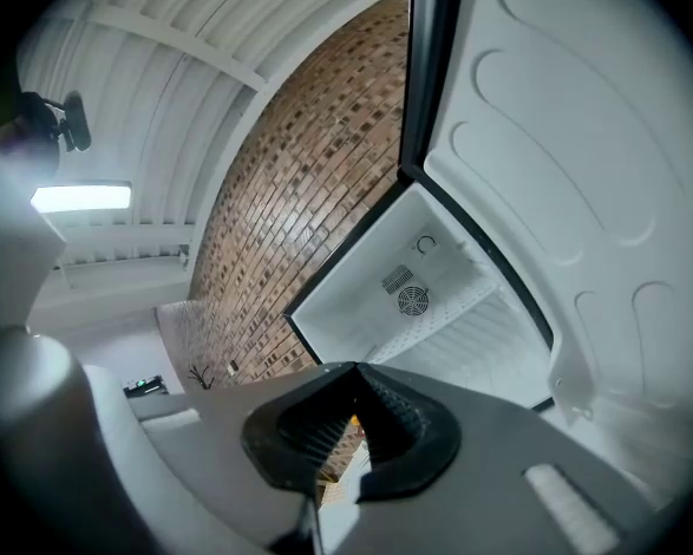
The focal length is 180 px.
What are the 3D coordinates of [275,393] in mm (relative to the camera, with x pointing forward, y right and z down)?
(66, -30, 49)

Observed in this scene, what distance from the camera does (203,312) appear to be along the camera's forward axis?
1.51 meters

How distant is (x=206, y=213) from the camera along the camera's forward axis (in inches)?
49.75

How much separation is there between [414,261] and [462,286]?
0.438 feet

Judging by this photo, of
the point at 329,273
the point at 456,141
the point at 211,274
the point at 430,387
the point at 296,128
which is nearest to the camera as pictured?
the point at 430,387

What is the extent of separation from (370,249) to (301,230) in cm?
54.7

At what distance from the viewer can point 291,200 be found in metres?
0.80

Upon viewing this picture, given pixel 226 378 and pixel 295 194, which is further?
pixel 226 378

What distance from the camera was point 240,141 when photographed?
0.97m

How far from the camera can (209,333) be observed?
1.52 m

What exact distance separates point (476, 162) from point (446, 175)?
0.108 feet

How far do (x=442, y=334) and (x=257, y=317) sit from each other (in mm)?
1008

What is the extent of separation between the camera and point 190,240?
1.51 m

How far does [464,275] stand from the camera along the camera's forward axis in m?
0.38

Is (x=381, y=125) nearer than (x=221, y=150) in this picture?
Yes

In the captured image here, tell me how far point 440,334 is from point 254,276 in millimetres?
990

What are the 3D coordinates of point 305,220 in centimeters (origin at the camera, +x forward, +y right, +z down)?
(77.4, -18.6, -25.6)

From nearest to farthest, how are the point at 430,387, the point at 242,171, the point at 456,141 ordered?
the point at 430,387 < the point at 456,141 < the point at 242,171

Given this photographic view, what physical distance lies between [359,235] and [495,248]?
19.4 centimetres

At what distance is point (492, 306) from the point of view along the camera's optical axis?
357 millimetres

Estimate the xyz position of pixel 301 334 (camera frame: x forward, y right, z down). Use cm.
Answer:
(39.4, -10.3, 13.0)

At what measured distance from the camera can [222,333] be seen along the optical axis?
1.35 m

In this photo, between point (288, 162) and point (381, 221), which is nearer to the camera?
point (381, 221)
